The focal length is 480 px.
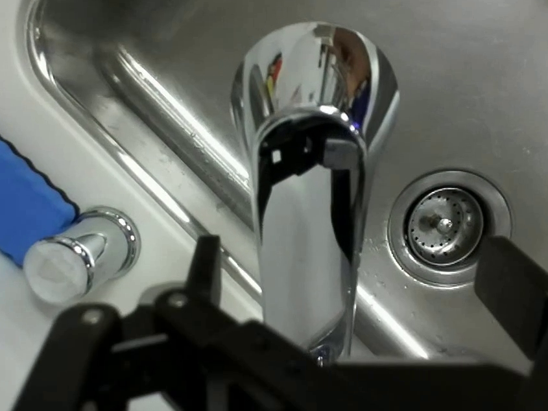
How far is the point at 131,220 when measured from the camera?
33.5cm

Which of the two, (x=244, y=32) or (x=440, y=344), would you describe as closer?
(x=244, y=32)

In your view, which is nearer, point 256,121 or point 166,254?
point 256,121

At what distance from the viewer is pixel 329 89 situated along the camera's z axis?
0.486ft

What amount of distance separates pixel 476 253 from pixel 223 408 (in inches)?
17.00

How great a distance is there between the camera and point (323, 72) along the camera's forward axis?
0.152m

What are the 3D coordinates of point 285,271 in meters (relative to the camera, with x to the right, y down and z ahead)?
(0.004, 0.023, 0.169)

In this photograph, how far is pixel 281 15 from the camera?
17.59 inches

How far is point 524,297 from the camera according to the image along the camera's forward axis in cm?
13.4

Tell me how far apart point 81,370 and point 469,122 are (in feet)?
1.436

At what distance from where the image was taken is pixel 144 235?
1.107ft

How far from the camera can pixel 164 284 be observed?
0.345 m

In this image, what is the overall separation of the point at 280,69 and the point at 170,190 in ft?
0.758

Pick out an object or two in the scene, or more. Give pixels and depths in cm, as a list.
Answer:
- spout (309,244): 16.3 cm
- lone chrome knob (82,254): 28.3 cm

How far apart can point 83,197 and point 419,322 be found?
349 mm

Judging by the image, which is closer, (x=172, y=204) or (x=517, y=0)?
(x=172, y=204)

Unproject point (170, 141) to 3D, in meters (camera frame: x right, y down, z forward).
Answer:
(-0.095, -0.059, 0.432)

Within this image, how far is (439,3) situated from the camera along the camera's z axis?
17.07 inches
